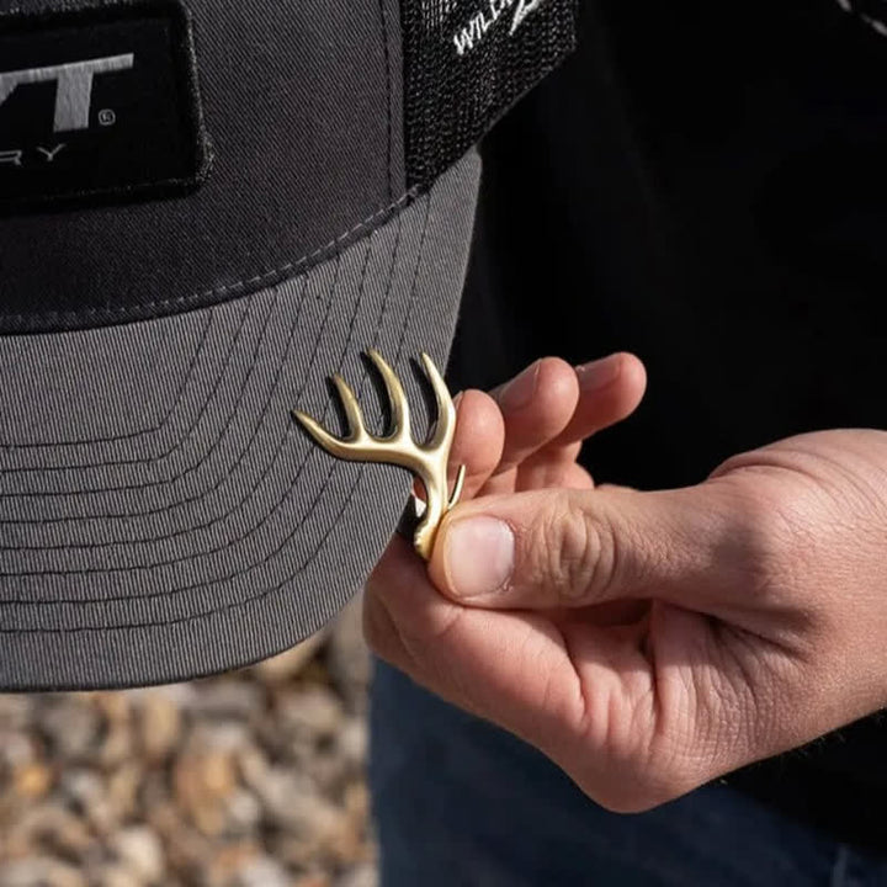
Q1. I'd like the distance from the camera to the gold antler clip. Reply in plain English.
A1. 553 millimetres from the camera.

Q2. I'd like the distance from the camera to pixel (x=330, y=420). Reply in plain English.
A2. 553 millimetres from the camera.

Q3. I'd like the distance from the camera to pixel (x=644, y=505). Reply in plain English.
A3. 570 millimetres from the camera.

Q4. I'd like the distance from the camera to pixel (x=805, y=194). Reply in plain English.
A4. 607 millimetres from the camera.

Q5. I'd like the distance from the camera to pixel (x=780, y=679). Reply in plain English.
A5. 576 millimetres from the camera.

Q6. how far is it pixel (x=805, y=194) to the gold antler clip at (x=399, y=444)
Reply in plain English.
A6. About 120 millimetres, straight-line.

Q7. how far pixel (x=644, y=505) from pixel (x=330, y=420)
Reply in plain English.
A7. Just about 71 millimetres.

